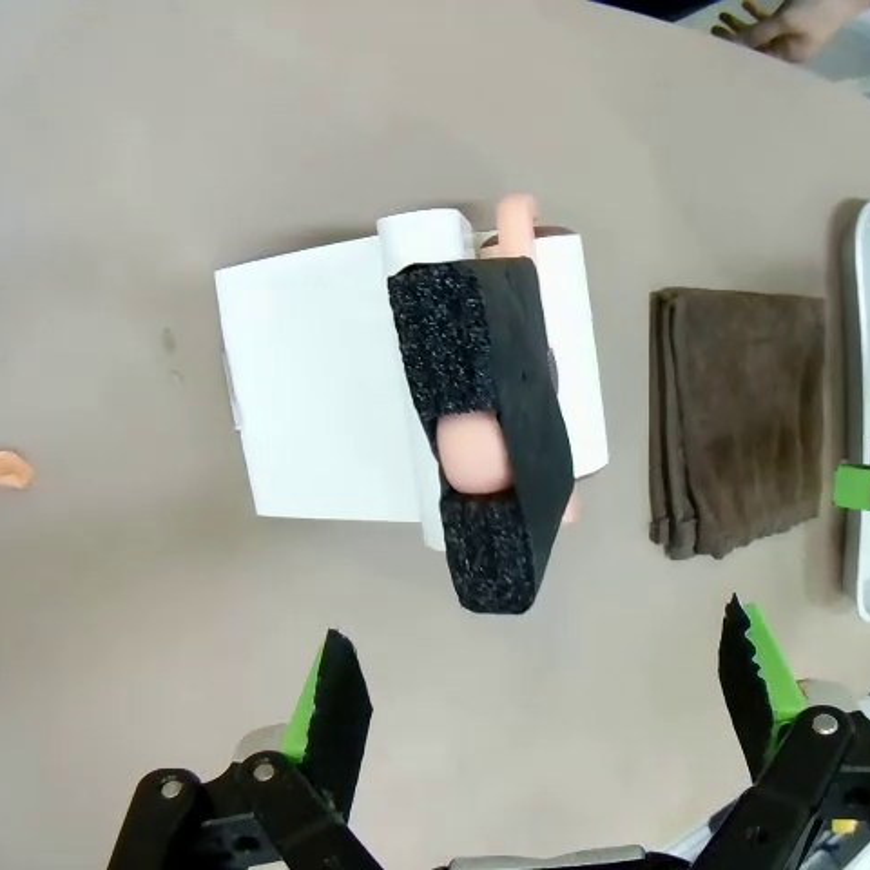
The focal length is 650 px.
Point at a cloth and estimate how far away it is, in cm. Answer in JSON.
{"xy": [734, 370], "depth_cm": 39.7}
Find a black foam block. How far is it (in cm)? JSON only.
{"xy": [470, 318], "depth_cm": 13.1}
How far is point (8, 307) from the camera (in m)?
0.19
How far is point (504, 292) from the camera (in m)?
0.15
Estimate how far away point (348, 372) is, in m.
0.22
